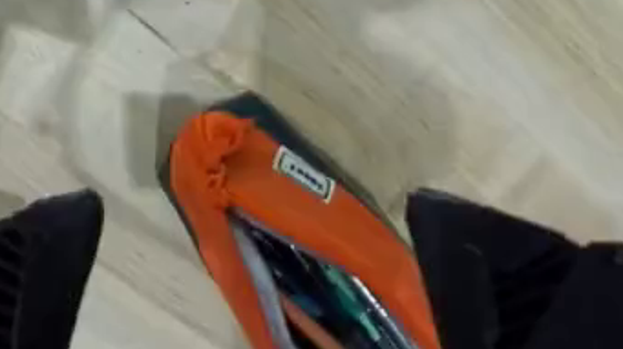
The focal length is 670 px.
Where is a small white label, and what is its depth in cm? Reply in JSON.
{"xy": [289, 163], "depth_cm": 36.4}
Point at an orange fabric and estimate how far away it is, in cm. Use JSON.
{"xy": [225, 178], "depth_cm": 32.1}
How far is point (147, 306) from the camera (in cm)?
42.1
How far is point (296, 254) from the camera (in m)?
0.378
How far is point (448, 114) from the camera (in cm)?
40.6
